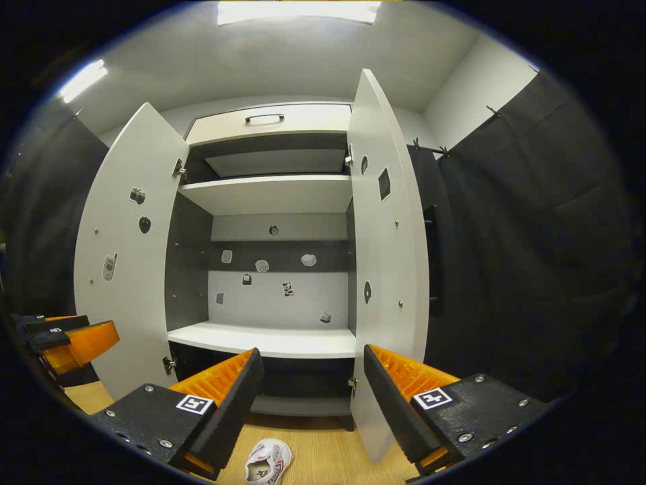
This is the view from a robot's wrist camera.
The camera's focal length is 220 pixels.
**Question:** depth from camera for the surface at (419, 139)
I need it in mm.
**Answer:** 1801 millimeters

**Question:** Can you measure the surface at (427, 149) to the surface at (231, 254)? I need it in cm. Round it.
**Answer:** 127 centimeters

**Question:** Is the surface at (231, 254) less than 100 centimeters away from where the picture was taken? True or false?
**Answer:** true

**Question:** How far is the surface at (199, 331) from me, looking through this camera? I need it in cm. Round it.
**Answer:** 49 centimeters

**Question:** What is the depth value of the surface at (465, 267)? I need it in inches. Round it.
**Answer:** 33 inches

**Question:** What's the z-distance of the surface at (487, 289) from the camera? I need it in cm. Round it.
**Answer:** 70 centimeters

